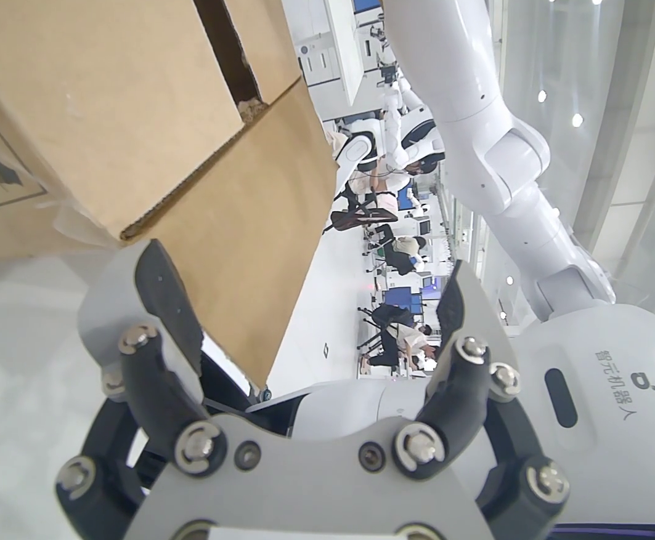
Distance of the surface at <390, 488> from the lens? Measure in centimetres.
5.6 cm

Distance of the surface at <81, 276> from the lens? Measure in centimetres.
23.1 cm

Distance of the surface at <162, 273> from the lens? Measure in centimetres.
9.8 cm

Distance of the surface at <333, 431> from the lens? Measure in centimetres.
51.9 cm

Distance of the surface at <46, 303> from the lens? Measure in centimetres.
20.5 cm

